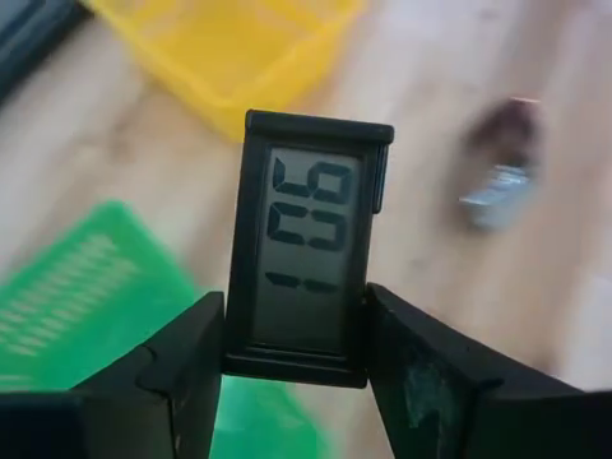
Is the small black digital clock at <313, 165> too wide to be grasped by fingers that can open only to 0.05 m? No.
The small black digital clock is the target. Does the yellow basket at <239, 52> need to go farther from the camera or closer to it to reach it? Answer with one word. Closer.
In image coordinates, must the yellow basket at <239, 52> move up or down to reach the small black digital clock? Down.
